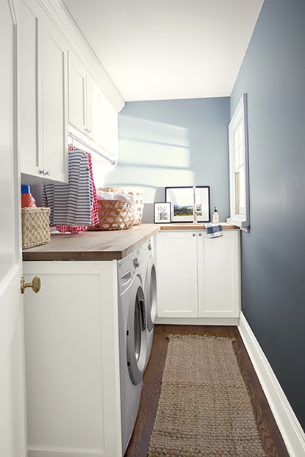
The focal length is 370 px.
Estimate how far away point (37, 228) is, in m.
1.704
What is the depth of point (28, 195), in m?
1.772
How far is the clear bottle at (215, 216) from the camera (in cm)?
392.0
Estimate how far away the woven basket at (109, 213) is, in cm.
286.9
